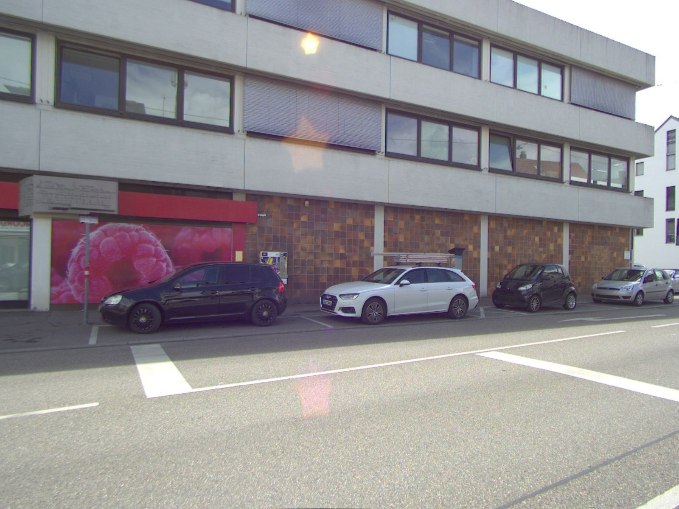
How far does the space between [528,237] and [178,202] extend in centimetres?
1515

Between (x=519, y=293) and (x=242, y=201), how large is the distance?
369 inches

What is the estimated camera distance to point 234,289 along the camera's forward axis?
9440 mm

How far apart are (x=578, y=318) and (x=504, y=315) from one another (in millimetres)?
1848

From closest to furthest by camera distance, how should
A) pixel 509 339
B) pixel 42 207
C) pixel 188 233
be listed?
pixel 509 339 → pixel 42 207 → pixel 188 233

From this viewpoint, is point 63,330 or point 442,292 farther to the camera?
point 442,292

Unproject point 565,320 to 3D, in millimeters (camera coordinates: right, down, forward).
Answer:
(5916, 1652, 11110)

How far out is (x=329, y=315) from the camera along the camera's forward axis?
36.8 feet

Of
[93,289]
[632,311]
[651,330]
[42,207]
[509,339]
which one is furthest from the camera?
[632,311]

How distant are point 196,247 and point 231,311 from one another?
418cm

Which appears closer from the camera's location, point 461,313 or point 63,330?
point 63,330

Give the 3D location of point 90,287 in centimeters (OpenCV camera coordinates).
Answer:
(-692, 89, 1140)

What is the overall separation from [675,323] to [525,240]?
8.93 metres

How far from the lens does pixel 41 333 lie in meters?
7.88

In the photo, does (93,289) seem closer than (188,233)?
Yes

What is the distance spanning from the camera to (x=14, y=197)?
1034 cm

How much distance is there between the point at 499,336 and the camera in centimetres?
854

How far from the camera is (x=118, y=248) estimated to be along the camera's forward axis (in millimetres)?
11726

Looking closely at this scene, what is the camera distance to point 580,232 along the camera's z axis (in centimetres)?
2096

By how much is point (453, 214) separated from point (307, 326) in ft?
32.7

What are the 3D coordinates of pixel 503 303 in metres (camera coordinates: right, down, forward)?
(5.72, 1.67, 14.80)

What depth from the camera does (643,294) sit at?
17.1 metres

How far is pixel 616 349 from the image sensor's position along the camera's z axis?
23.7 ft
